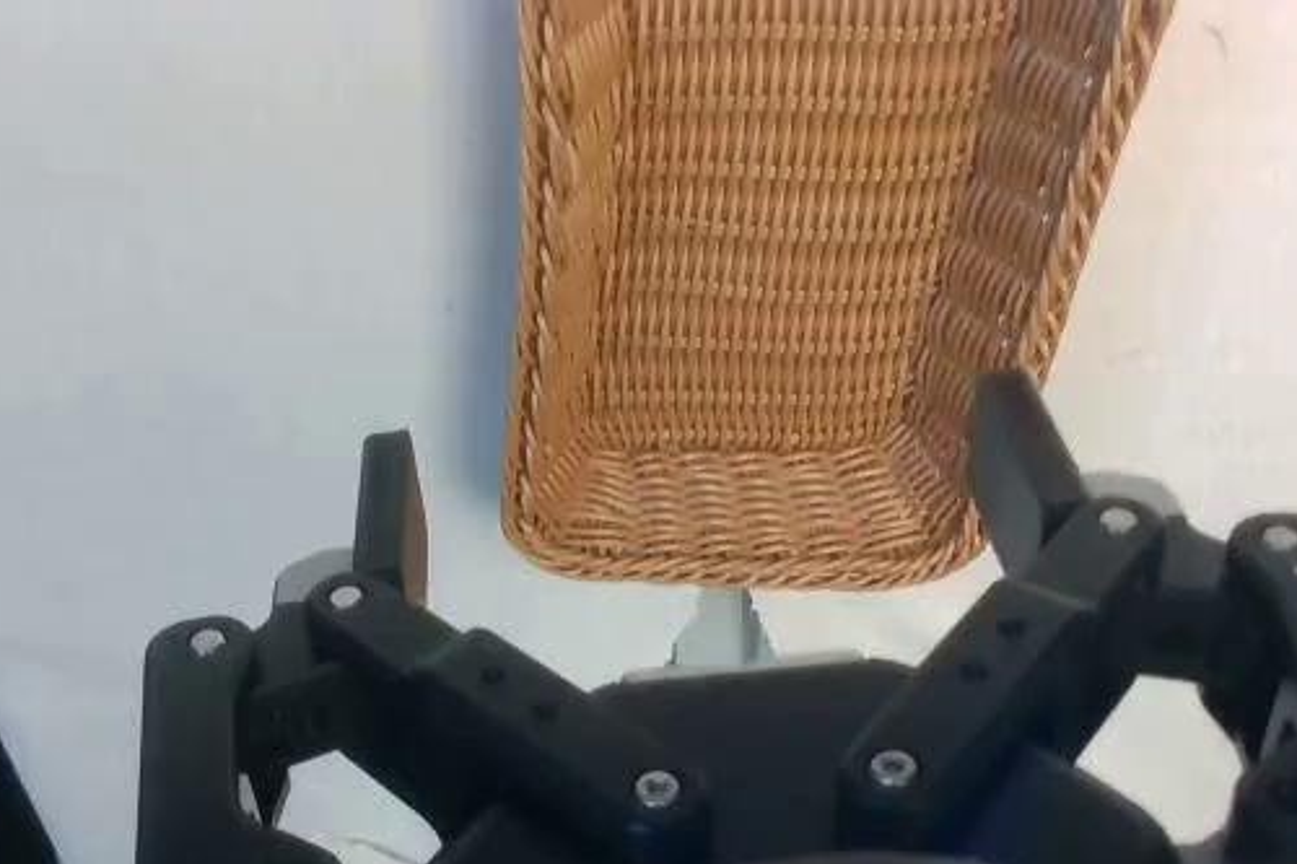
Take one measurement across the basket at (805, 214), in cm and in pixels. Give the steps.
True size ~ 18.8 cm
Edge pixels: (522, 277), (1069, 297)
Size in the image = sqrt((1069 - 522)**2 + (297 - 277)**2) = 547 px
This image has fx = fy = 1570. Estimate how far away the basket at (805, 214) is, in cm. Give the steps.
Distance = focal length * true size / size in the image = 1570 * 18.8 / 547 = 54.0 cm
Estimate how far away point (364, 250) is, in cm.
60.2
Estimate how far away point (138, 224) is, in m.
0.596
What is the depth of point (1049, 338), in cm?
55.6
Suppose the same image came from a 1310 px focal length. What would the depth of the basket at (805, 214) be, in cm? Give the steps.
Distance = focal length * true size / size in the image = 1310 * 18.8 / 547 = 45.0 cm
